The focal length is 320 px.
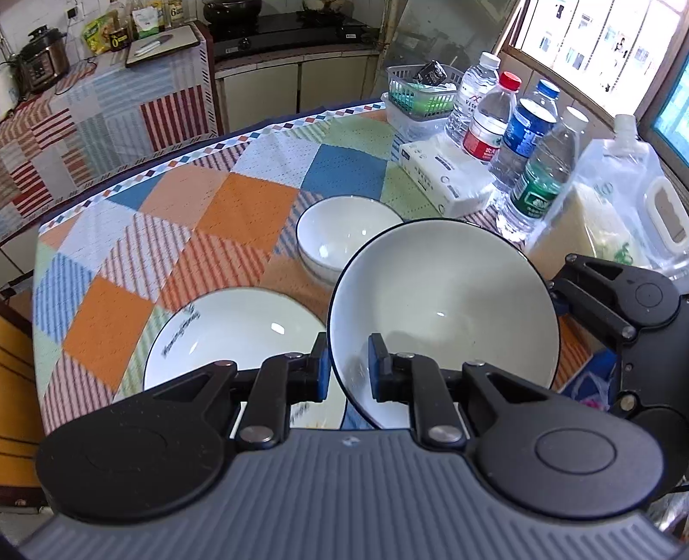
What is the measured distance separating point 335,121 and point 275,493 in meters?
0.63

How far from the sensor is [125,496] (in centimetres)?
3.4

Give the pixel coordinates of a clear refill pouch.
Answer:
[603,207]

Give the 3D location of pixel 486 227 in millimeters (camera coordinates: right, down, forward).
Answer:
(217, -65, 474)

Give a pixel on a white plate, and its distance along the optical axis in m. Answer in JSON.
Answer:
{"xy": [224, 340], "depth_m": 0.320}

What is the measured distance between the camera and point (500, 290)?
0.17m

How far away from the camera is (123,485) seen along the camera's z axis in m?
0.04

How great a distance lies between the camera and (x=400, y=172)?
0.52 meters

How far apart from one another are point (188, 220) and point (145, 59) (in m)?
0.85

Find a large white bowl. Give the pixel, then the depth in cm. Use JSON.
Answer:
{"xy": [443, 318], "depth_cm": 18.1}

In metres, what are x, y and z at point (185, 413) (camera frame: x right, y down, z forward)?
(-0.038, 0.033, 0.062)

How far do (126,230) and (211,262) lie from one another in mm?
171

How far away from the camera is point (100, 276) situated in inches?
14.39

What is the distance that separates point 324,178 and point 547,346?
422mm

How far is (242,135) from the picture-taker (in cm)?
54.1

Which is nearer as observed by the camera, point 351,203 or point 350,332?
point 350,332

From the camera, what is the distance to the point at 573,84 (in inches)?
26.08

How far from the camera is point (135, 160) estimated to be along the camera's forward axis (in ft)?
3.47

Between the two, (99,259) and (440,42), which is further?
(440,42)

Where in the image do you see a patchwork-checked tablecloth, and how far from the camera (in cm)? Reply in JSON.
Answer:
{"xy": [240, 203], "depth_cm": 45.3}

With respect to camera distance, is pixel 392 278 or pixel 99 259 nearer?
pixel 392 278

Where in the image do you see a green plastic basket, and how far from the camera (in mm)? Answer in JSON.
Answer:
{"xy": [420, 92], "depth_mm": 477}
